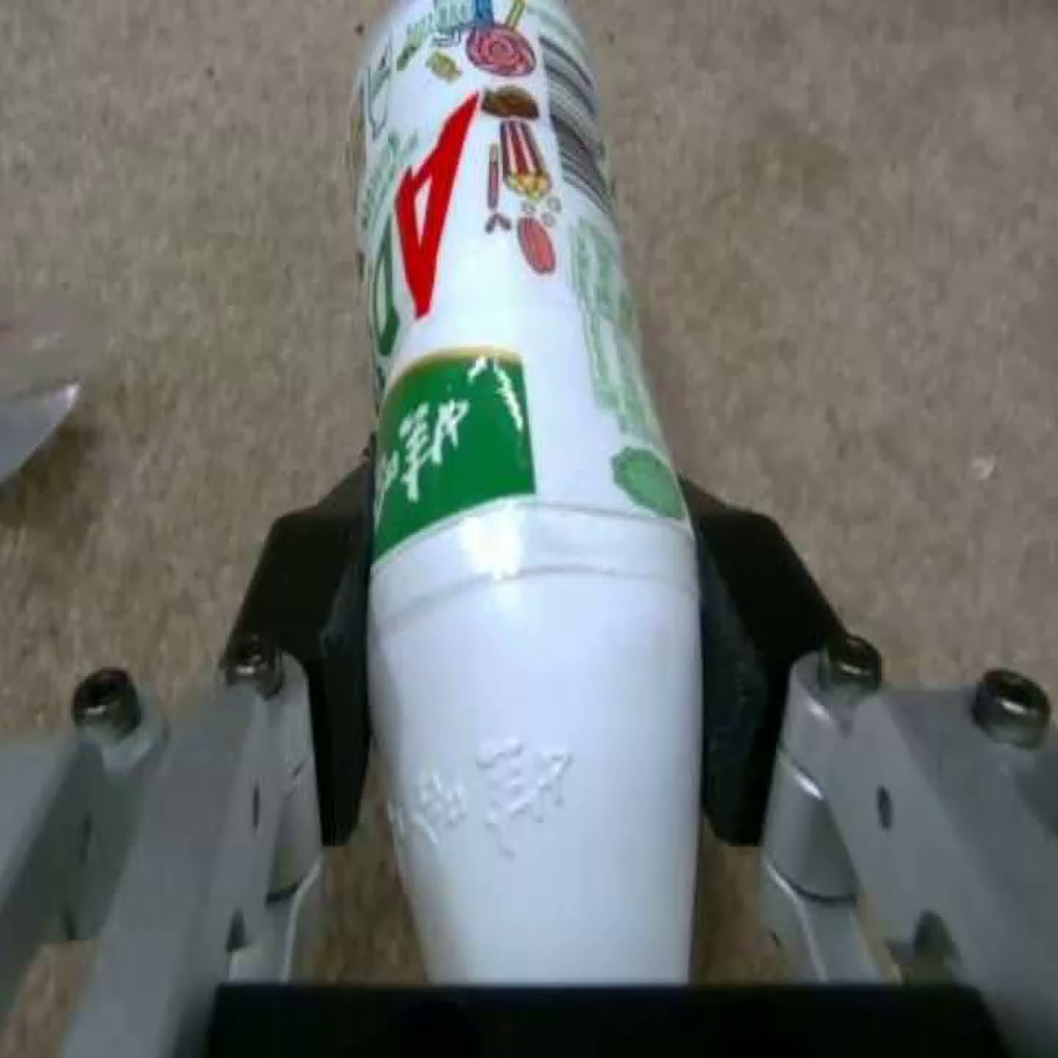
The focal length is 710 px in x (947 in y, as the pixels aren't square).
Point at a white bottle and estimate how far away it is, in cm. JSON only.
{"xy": [534, 578], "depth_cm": 9.0}
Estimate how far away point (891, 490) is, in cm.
16.7
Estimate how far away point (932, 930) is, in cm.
6.5
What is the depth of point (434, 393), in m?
0.103
